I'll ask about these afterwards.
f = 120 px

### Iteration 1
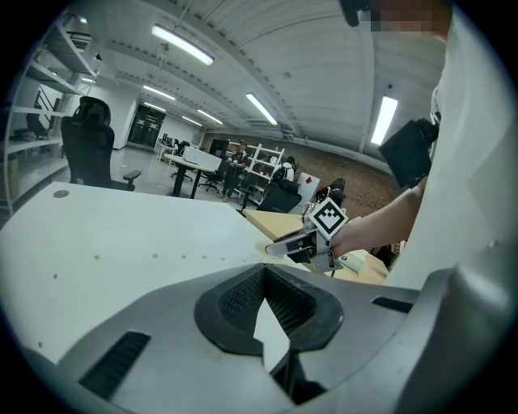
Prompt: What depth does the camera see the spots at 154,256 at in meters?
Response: 0.19 m

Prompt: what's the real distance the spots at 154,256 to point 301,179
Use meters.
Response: 3.32 m

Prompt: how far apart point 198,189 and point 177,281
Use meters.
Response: 3.30 m

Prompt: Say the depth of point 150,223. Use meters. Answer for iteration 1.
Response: 0.26 m

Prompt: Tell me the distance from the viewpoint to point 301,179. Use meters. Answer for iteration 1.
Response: 3.15 m


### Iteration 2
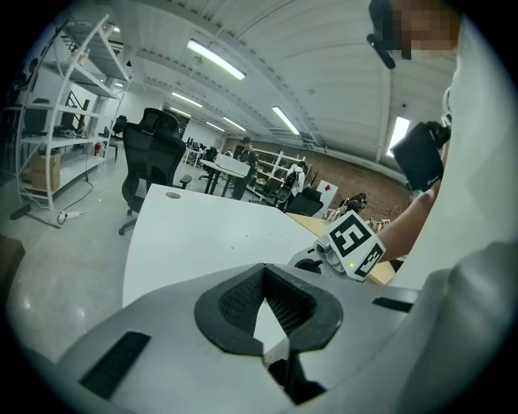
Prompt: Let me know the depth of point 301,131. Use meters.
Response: 3.56 m

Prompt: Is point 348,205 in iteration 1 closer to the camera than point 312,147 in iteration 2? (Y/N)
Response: Y

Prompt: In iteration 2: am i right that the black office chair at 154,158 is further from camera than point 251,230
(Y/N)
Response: Y

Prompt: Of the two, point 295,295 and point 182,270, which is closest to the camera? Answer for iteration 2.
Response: point 295,295

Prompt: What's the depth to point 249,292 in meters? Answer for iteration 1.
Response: 0.08 m

